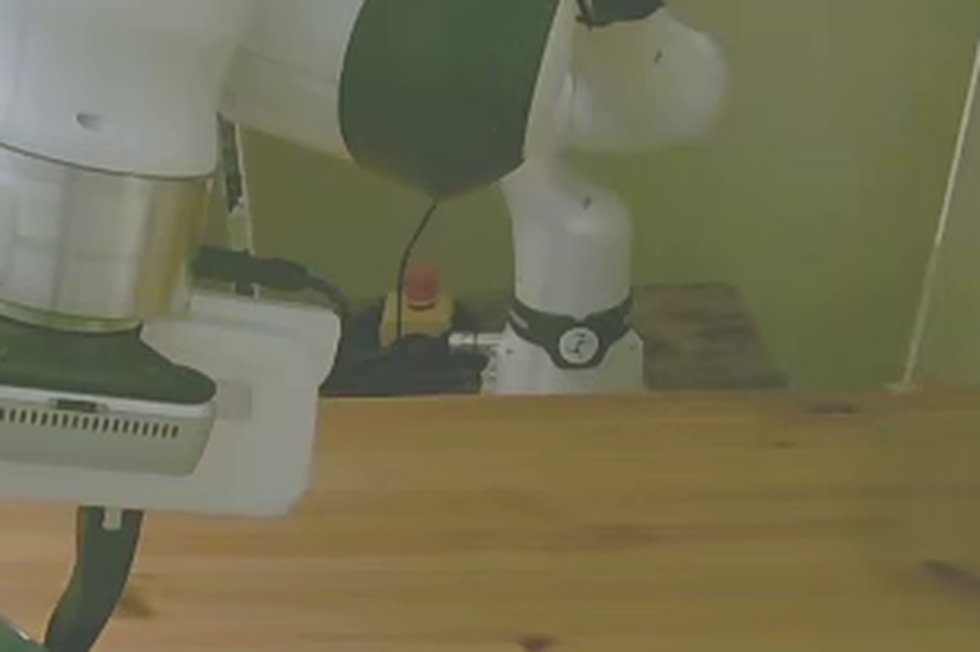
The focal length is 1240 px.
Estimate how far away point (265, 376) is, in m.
0.435
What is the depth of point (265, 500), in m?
0.460
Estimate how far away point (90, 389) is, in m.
0.419
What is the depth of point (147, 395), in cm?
42.7
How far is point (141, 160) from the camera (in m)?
0.362
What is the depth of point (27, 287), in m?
0.370
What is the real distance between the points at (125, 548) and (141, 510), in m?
0.017
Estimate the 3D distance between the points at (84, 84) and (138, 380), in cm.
10.7
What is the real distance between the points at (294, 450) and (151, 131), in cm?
13.3
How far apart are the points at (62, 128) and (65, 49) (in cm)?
2.1
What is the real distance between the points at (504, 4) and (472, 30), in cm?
1.3
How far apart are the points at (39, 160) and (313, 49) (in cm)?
10.2
